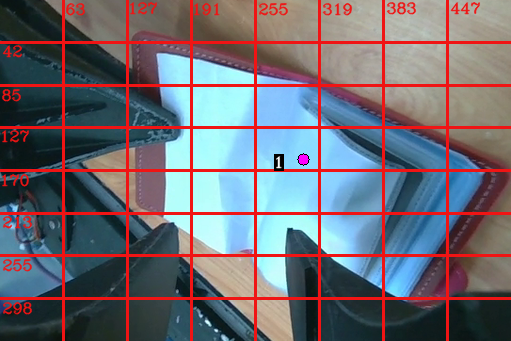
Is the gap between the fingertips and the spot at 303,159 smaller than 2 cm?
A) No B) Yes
A
